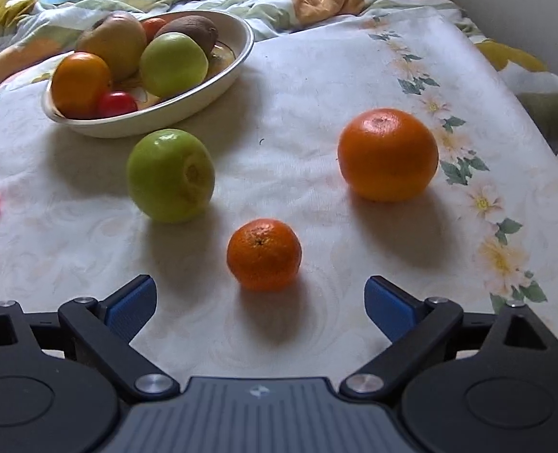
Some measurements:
Query: depth of the spot at 340,202
Result: Depth: 8.1 inches.
Query: In this picture, how far from the camera is the small mandarin at 263,253?
Result: Its depth is about 6.3 inches.
Query: Looking at this photo, what's the depth of the spot at 206,227?
Result: That's 7.9 inches.
Query: Which one is farther, camera-wise: the spot at 88,85 or the spot at 417,265?
Result: It's the spot at 88,85.
Query: Find the real distance, not the image one, between the small mandarin at 263,253 and the spot at 340,202.
Result: Roughly 2.7 inches in a straight line.
Query: Depth to the spot at 33,331, please.
Result: That's 2.9 inches.
Query: Which one is farther, camera-wise: the spot at 366,198 or the spot at 393,328?
Result: Looks like the spot at 366,198.
